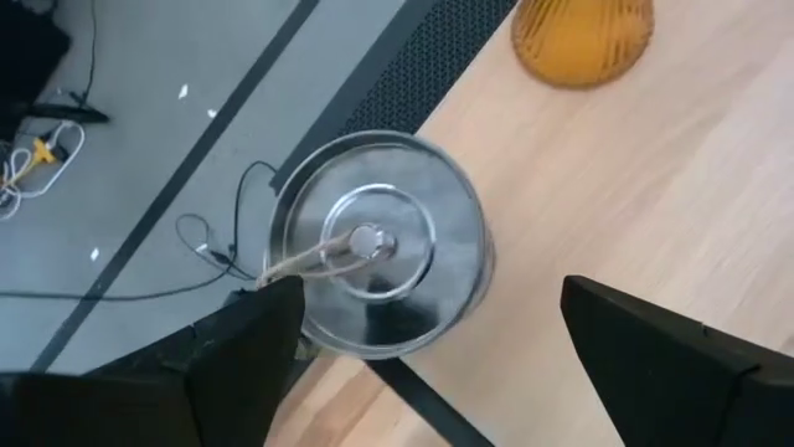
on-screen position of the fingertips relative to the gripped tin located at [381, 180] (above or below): below
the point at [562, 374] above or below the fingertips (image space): below
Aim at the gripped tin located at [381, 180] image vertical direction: up
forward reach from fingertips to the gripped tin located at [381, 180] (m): 0.04
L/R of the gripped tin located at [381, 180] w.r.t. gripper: left
